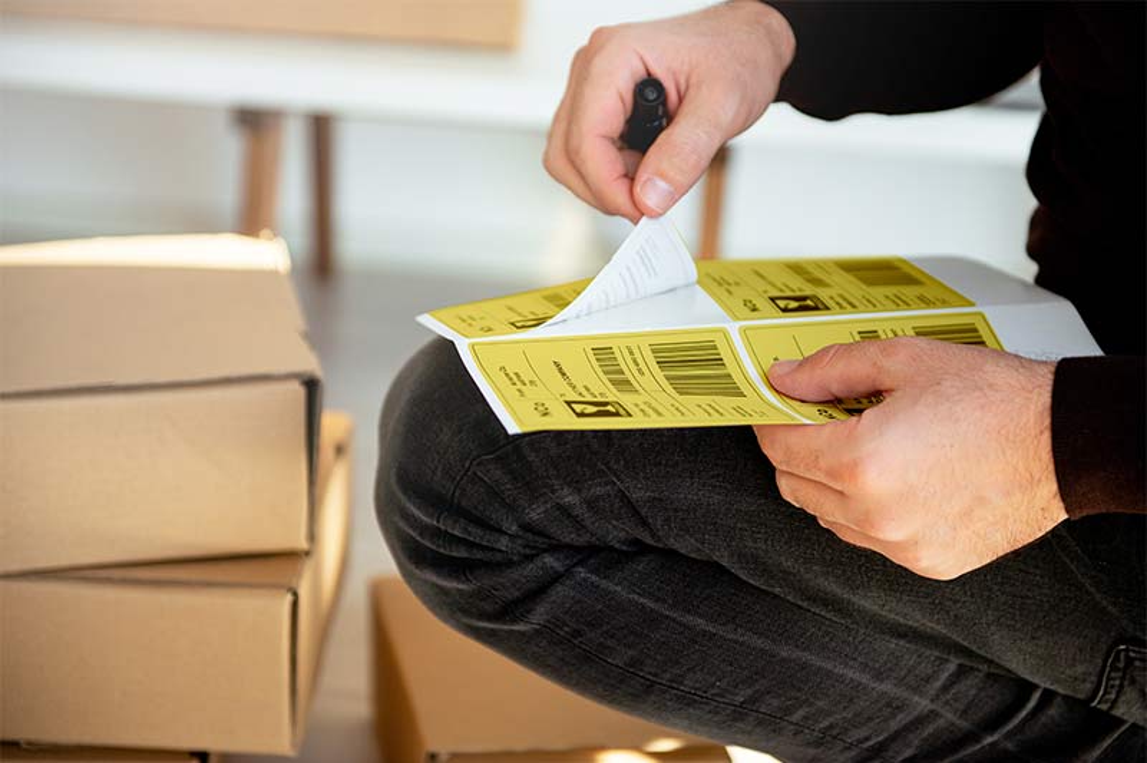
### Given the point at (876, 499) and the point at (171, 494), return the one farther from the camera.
point at (171, 494)

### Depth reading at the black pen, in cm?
113.6

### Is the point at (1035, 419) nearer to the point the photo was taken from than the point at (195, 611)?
Yep

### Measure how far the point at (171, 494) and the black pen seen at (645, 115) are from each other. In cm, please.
36.4

